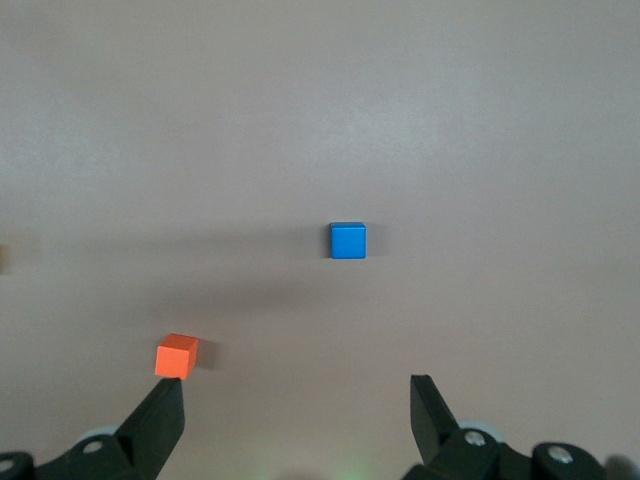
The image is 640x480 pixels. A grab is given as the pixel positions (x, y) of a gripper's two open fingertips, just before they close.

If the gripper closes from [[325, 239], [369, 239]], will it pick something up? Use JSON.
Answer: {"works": true}

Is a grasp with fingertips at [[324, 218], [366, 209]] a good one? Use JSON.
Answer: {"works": false, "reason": "slips"}

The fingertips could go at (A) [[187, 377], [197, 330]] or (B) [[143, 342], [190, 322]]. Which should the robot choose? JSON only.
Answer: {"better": "A", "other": "slips"}

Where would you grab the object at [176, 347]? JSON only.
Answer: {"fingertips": [[154, 358], [203, 344]]}

